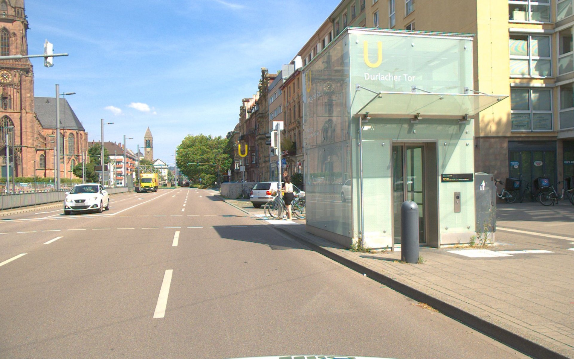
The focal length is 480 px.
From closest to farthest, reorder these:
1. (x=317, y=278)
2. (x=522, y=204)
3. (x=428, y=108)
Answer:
(x=317, y=278) → (x=428, y=108) → (x=522, y=204)

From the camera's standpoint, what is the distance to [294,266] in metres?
8.34

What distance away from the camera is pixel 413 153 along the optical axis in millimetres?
10697

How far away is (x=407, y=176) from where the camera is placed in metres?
10.3

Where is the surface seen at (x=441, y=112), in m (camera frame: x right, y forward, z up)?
(3.06, 9.84, 1.24)

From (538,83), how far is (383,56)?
753 inches

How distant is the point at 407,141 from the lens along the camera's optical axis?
9808 millimetres

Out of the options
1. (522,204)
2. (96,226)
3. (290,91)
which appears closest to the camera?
(96,226)

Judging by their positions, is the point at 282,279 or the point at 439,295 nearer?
the point at 439,295

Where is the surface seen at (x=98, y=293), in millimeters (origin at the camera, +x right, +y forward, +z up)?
(-2612, 6529, -1500)

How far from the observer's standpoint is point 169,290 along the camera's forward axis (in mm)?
6768

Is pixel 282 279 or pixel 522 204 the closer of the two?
pixel 282 279

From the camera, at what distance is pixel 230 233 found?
13.6 m

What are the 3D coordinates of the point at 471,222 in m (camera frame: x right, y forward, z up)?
(3.81, 10.19, -0.92)

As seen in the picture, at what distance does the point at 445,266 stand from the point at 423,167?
3.10 meters

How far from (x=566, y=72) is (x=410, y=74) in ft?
63.1

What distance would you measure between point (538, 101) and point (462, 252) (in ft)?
64.1

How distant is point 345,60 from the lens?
9926 millimetres

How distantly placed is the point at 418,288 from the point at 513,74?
22379mm

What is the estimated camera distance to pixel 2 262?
9.09 m

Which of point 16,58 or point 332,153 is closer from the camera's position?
point 332,153

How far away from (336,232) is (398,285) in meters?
3.89

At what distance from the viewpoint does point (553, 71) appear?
2549 centimetres
